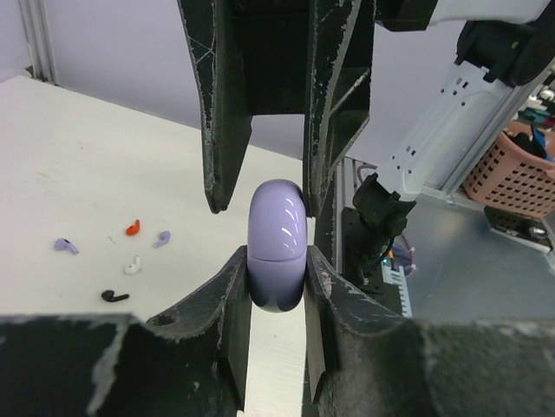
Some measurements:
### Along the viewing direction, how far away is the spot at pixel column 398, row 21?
25.0 cm

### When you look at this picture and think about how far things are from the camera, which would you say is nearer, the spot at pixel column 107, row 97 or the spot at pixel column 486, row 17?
The spot at pixel column 486, row 17

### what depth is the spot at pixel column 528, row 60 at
37.4 cm

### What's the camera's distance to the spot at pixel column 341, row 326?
6.4 cm

